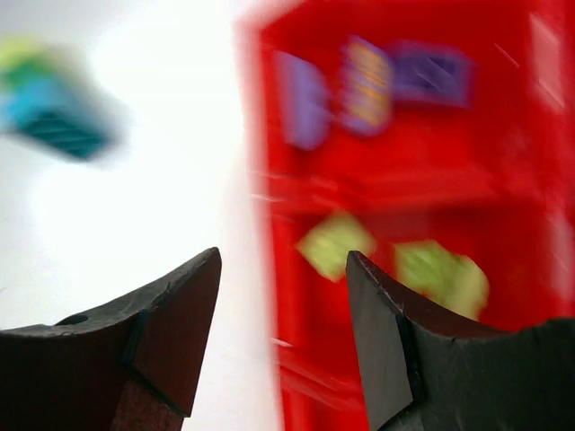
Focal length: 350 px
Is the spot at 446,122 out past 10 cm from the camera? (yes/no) Yes
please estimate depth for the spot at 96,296 27.6 cm
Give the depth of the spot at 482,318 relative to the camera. 23.1 cm
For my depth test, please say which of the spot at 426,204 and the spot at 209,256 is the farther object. The spot at 426,204
